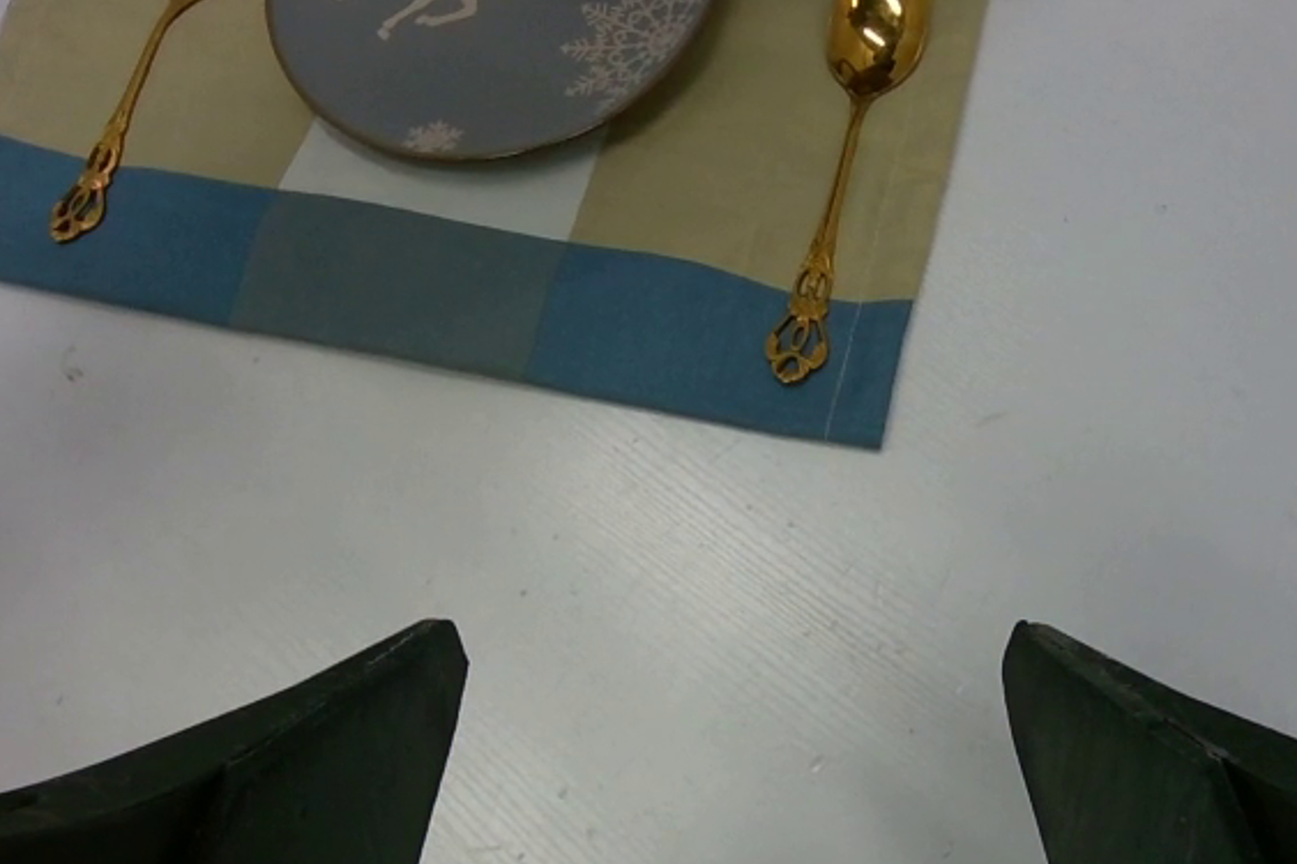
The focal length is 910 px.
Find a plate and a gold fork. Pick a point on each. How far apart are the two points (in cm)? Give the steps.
Plate: at (436, 61), depth ≈ 40.9 cm
Gold fork: at (77, 215), depth ≈ 41.0 cm
Offset across the image ≈ 17.9 cm
Depth offset = 41.0 − 40.9 = 0.1 cm
Straight-line distance = √(offset across the image² + depth offset²) = √(17.9² + 0.1²) = 17.9 cm
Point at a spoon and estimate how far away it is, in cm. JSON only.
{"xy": [881, 14], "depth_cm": 37.7}
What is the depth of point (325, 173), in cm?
40.1
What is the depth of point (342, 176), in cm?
39.9
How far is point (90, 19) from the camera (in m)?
0.438
